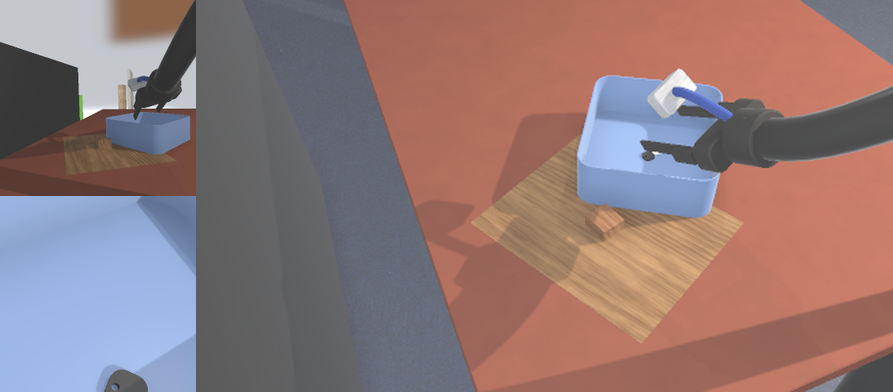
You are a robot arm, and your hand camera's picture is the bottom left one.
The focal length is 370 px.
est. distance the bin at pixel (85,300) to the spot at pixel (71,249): 1.4 inches
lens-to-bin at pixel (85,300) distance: 8.4 inches
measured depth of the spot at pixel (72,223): 9.4 inches
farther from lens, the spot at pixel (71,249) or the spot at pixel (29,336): the spot at pixel (71,249)
